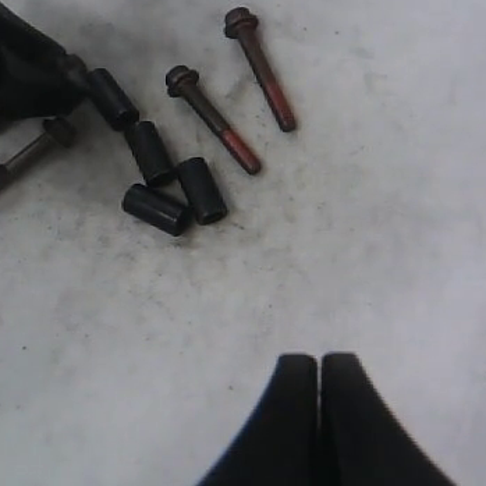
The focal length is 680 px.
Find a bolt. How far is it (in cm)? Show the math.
Pixel: (183, 80)
Endpoints: (170, 71), (261, 162)
Span in the image = √((261 - 170)² + (162 - 71)²) = 129 px
Actual span ≈ 7.2 cm
Depth = focal length · actual span / span in the image = 680 · 7.2 / 129 = 38.0 cm
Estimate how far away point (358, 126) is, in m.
0.370
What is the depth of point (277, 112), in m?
0.372
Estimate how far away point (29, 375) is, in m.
0.381
